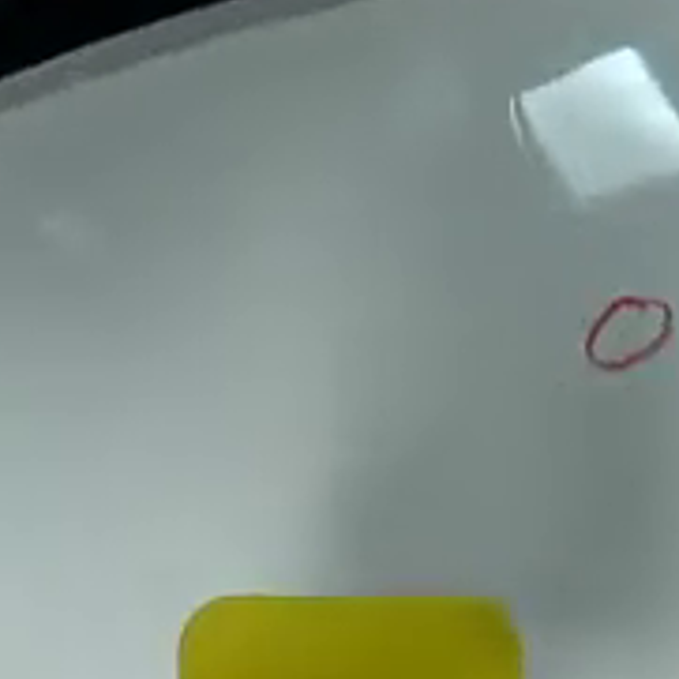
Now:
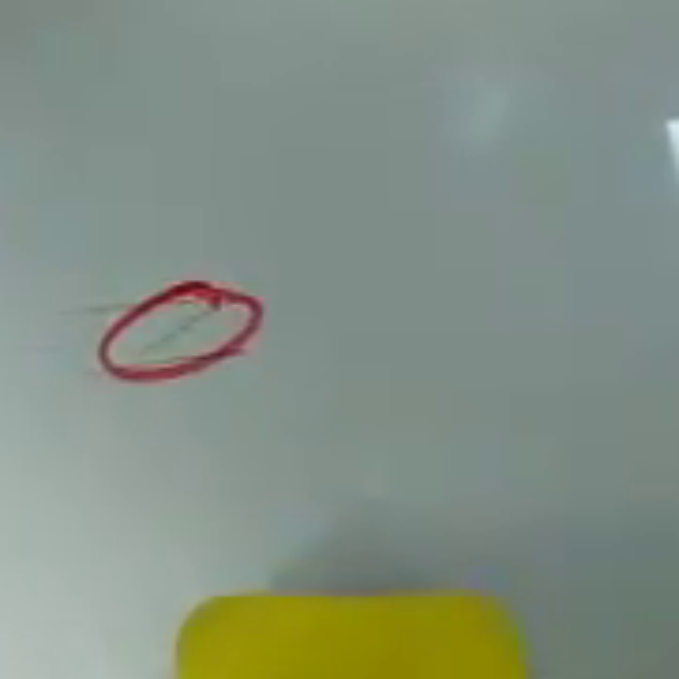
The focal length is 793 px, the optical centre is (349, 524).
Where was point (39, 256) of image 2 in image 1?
[511, 298]
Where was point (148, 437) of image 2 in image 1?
[643, 404]
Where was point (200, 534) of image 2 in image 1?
out of view
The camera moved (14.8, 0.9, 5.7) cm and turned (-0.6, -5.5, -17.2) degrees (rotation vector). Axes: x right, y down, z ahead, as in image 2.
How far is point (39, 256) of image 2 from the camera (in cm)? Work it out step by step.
In image 1: (511, 298)
Lens distortion: too large to triangulate
Depth ≈ 15.0 cm
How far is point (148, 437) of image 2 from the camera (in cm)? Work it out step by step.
In image 1: (643, 404)
Lens distortion: too large to triangulate
Depth ≈ 14.5 cm
